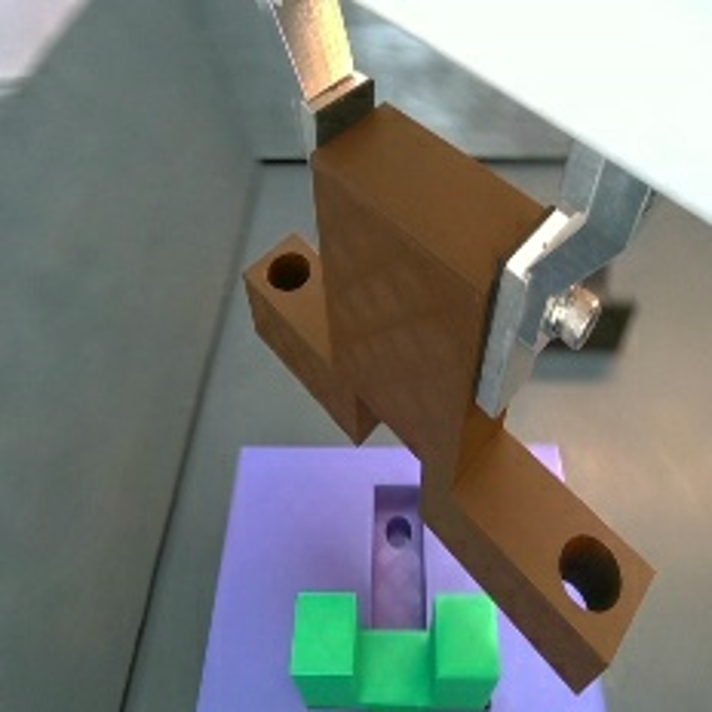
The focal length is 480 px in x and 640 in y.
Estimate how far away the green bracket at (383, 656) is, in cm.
22.8
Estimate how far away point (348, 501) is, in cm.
32.8
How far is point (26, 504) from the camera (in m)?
0.307
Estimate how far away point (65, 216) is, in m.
0.386
